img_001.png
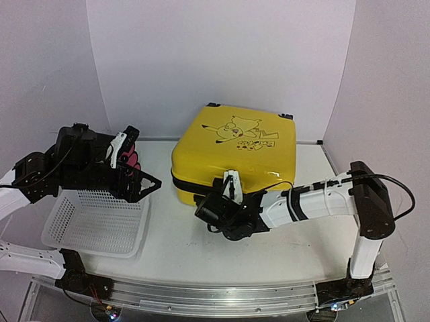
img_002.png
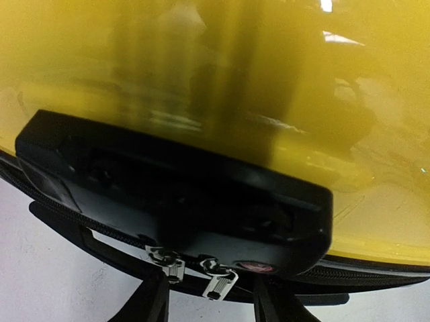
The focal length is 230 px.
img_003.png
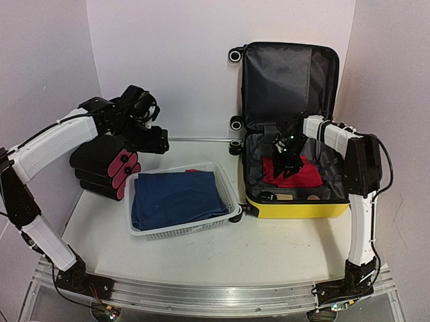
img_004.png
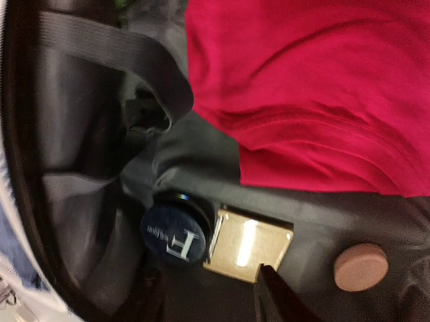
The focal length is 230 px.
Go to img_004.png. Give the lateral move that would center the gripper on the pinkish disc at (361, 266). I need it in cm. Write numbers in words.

Fourteen centimetres right

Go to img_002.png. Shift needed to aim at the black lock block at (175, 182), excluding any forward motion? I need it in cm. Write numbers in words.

One centimetre left / six centimetres up

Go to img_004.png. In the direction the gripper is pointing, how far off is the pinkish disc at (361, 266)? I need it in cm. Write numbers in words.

Four centimetres

